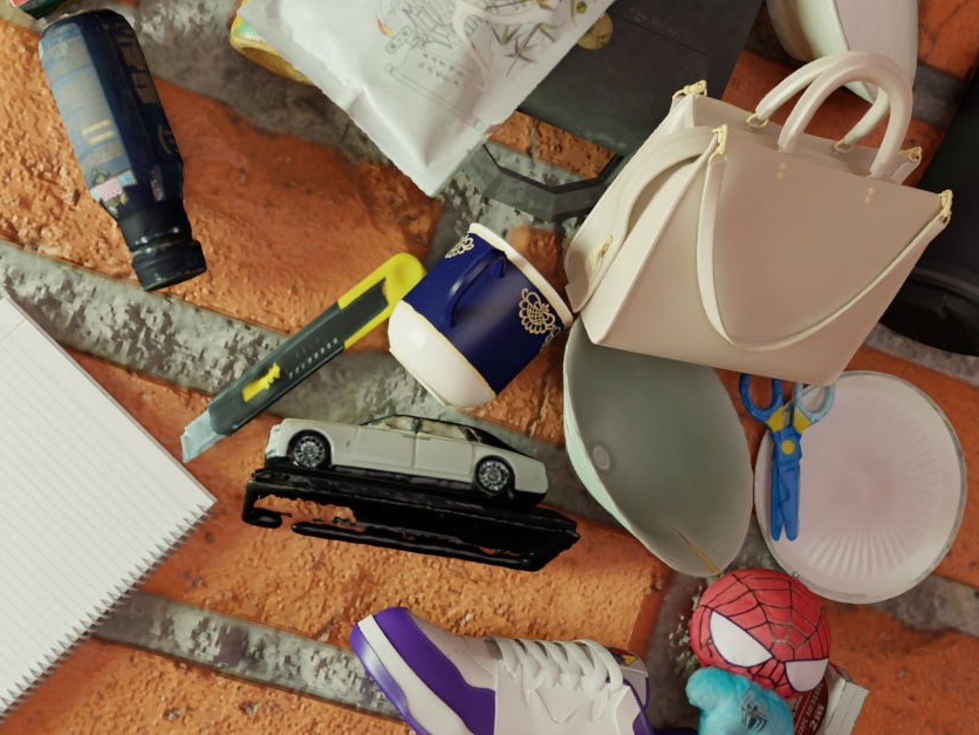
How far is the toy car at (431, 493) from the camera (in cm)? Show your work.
Endpoints: (246, 484), (579, 537)
Physical size ≈ 20.3 cm
Size in pixels = sqrt((579 - 246)^2 + (537 - 484)^2) = 337 px
Focal length ≈ 1070 px
Distance = focal length * physical size / size in pixels = 1070 * 20.3 / 337 = 64.5 cm
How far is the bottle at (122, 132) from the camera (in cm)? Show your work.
Endpoints: (75, 15), (177, 284)
Physical size ≈ 16.7 cm
Size in pixels = sqrt((177 - 75)^2 + (284 - 15)^2) = 288 px
Distance = focal length * physical size / size in pixels = 1070 * 16.7 / 288 = 62.0 cm
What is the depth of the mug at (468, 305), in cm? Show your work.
Endpoints: (530, 263), (415, 379)
Physical size ≈ 9.7 cm
Size in pixels = sqrt((530 - 415)^2 + (379 - 263)^2) = 163 px
Distance = focal length * physical size / size in pixels = 1070 * 9.7 / 163 = 63.7 cm
